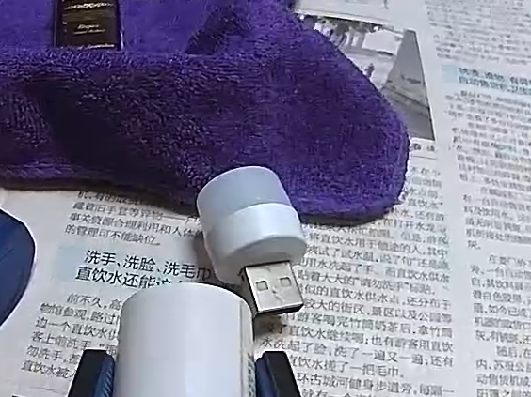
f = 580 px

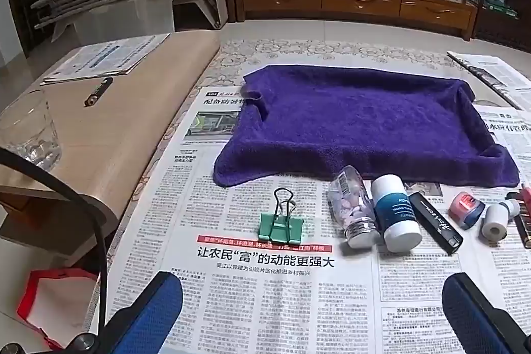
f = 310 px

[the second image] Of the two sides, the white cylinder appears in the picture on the right.
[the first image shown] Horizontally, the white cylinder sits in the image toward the left.
